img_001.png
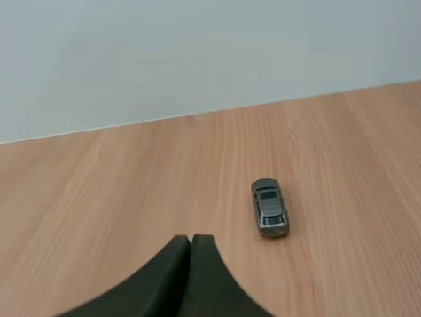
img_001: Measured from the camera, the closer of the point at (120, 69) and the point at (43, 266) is the point at (43, 266).
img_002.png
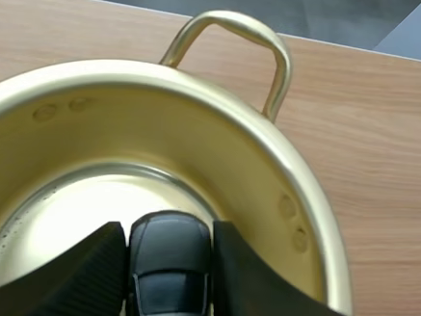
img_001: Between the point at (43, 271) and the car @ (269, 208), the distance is 208mm.
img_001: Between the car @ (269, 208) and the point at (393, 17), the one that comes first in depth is the car @ (269, 208).
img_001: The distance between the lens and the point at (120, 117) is 511mm.
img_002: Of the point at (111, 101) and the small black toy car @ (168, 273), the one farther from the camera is the point at (111, 101).
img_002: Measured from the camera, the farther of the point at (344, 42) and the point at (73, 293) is the point at (344, 42).
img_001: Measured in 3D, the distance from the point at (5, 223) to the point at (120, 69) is 230mm.
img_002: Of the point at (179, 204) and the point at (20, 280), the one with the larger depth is the point at (179, 204).
